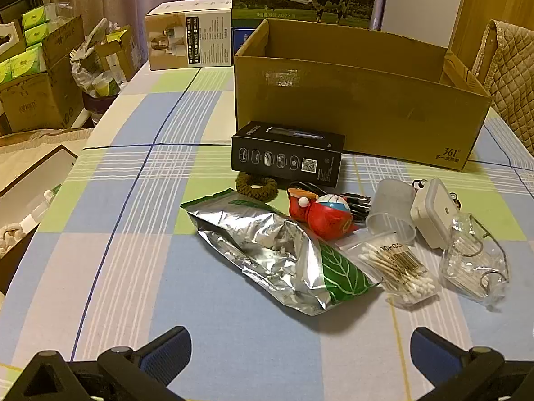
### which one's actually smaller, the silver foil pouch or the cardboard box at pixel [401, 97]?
The silver foil pouch

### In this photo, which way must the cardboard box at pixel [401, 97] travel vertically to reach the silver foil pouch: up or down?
Down

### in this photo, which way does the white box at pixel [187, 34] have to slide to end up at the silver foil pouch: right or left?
Right

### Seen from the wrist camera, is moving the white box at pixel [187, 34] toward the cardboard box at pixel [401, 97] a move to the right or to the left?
Right

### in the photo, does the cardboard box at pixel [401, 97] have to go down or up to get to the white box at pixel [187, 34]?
Up

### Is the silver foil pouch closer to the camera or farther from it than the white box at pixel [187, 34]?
Closer

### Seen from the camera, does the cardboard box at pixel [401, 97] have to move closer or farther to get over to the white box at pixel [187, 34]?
Farther

